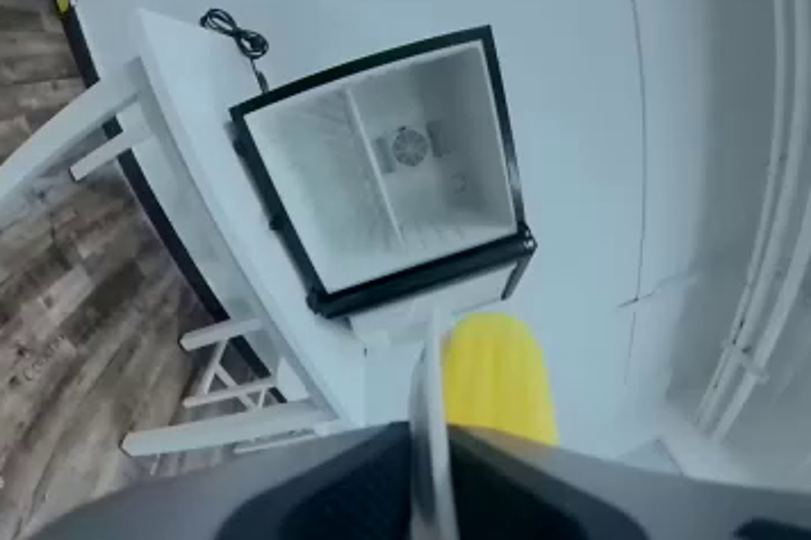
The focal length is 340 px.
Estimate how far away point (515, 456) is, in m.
0.082
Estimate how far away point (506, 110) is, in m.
0.580
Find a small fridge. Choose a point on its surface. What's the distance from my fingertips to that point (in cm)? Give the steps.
Where the fingertips would meet: at (454, 415), depth ≈ 11.0 cm
Small fridge: at (429, 215), depth ≈ 85.6 cm
Ahead = object depth − fingertip depth = 85.6 − 11.0 = 74.6 cm
Right of the fingertips ≈ -1.2 cm
Down from the fingertips ≈ -16.0 cm
Distance = √(ahead² + right² + down²) = √(74.6² + (-1.2)² + (-16.0)²) = 76.3 cm
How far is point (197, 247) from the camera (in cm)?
122.3
